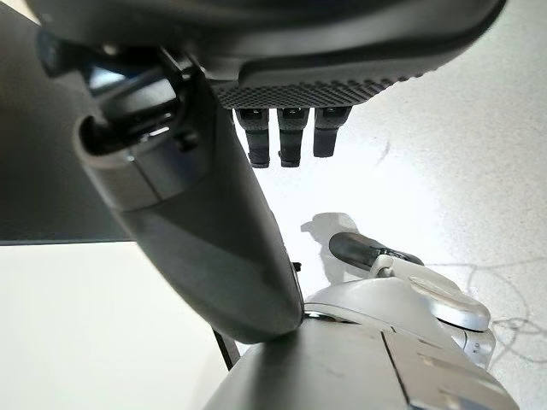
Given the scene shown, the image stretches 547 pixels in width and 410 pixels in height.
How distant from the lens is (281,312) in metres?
0.087

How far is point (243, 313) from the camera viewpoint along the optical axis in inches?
3.15

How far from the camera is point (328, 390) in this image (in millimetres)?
74

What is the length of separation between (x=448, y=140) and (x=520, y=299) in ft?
1.218

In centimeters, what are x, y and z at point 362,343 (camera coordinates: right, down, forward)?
(3.5, 5.1, 10.2)

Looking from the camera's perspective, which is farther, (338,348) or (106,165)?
(338,348)

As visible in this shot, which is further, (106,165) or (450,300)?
(450,300)

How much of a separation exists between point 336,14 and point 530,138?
2.481 feet

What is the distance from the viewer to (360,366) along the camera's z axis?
8.6 cm

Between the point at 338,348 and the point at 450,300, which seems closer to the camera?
the point at 338,348

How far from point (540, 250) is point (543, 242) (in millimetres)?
19

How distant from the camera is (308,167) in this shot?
2.069 ft

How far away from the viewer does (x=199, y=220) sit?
60 mm

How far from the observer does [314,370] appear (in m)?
0.084

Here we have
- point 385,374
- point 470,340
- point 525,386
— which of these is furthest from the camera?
point 525,386

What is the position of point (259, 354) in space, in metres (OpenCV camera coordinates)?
(-0.005, 0.056, 0.103)

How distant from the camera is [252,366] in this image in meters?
0.098

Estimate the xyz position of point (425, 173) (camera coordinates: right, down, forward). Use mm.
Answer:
(344, -90, 583)

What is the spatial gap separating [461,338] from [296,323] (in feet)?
0.846

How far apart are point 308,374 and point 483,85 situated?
752 mm

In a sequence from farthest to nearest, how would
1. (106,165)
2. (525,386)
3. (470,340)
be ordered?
1. (525,386)
2. (470,340)
3. (106,165)

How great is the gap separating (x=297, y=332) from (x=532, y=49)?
836 millimetres

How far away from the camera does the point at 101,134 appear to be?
0.051 metres
